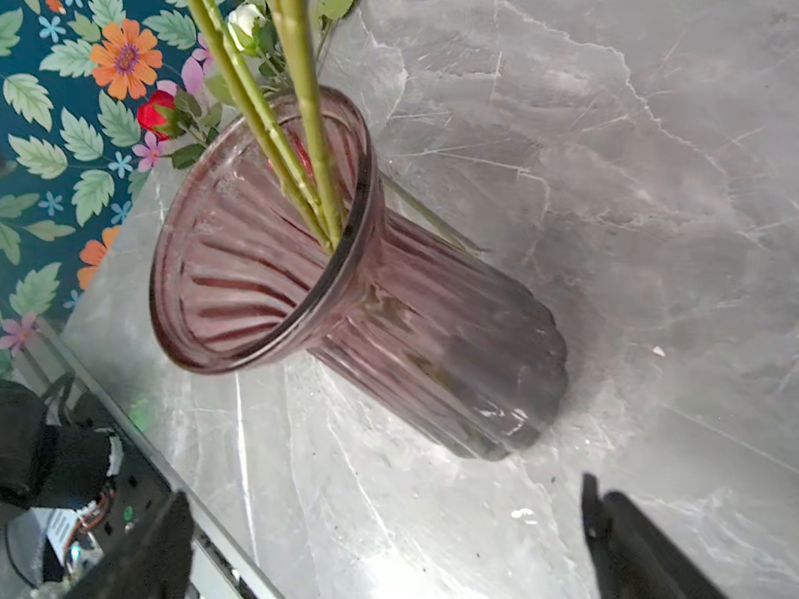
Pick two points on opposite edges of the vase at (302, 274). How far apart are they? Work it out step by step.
Physical size ≈ 19.7 cm
Edge pixels: (196, 163), (476, 456)
Size in pixels = √((476 − 196)² + (456 − 163)²) = 405 px
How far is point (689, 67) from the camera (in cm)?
33.4
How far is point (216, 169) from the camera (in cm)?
19.5
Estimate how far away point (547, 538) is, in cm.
27.2
